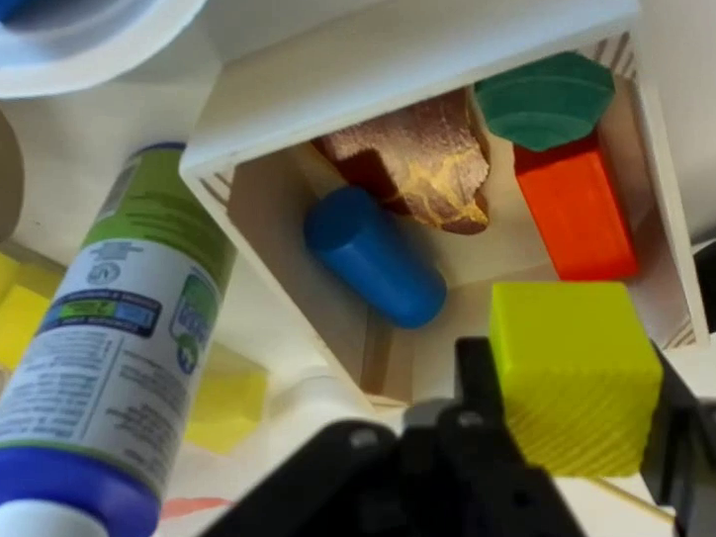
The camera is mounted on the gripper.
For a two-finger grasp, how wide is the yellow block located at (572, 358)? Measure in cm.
3.2 centimetres
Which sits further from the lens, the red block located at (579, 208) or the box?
the red block
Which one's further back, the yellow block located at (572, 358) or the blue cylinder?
the blue cylinder
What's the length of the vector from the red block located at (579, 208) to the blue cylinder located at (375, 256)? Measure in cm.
6.9 centimetres
